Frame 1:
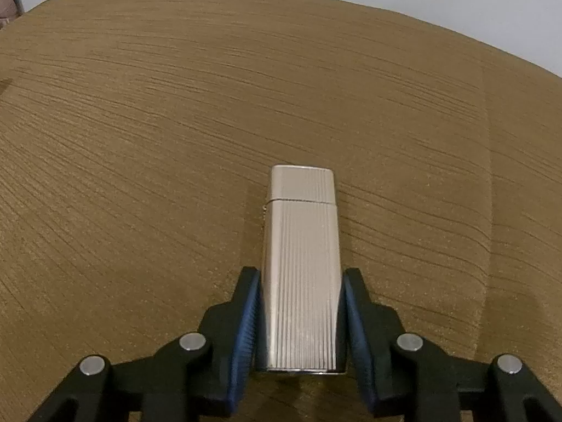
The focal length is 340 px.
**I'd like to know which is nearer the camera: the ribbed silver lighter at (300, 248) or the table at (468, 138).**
The ribbed silver lighter

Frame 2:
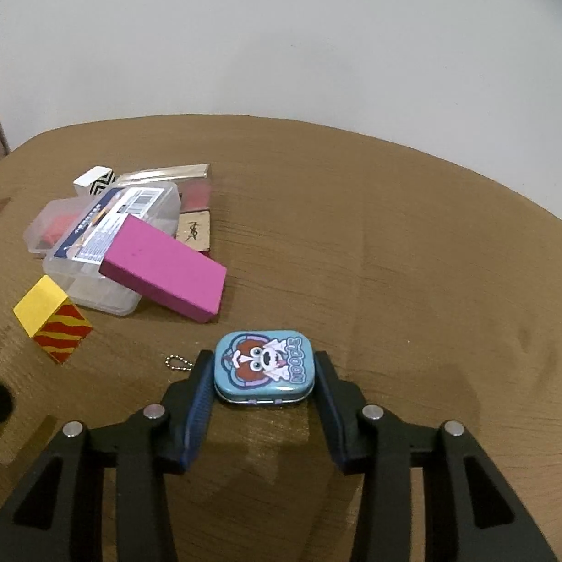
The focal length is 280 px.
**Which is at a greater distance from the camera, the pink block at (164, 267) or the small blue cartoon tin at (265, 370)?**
The pink block

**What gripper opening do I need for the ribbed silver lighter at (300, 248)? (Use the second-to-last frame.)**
0.027m

